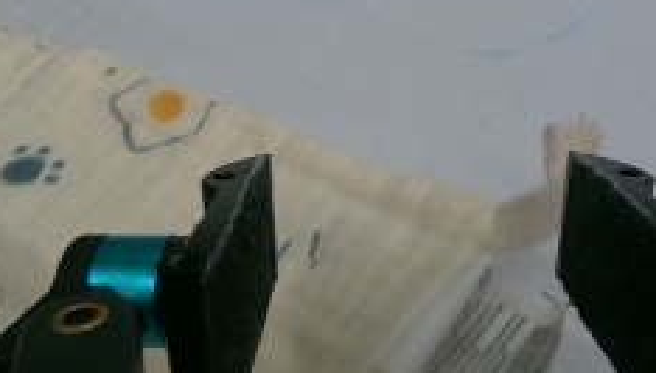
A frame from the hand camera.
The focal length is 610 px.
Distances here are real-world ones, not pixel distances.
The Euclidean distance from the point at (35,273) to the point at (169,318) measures 110 millimeters.
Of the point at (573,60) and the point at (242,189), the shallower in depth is the point at (242,189).
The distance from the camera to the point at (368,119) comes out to 179 millimeters.
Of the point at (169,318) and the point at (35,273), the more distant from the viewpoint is the point at (35,273).
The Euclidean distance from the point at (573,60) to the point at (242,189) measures 128 millimeters.
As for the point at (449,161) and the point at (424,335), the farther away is the point at (449,161).
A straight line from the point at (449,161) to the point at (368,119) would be 28 millimeters long.
